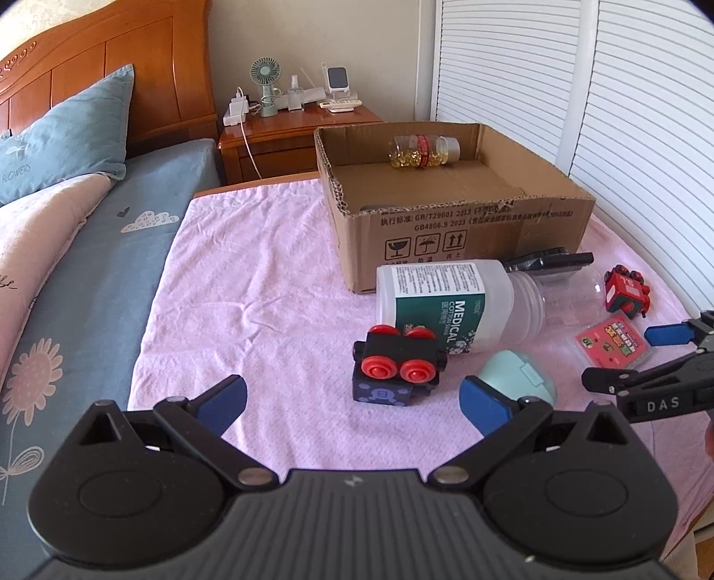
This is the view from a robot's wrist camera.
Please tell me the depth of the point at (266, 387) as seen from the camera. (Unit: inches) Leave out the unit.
9
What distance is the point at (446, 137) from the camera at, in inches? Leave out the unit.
16
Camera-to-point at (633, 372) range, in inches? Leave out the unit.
6
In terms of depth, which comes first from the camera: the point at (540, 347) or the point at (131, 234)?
point at (540, 347)
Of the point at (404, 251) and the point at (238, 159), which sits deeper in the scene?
point at (238, 159)
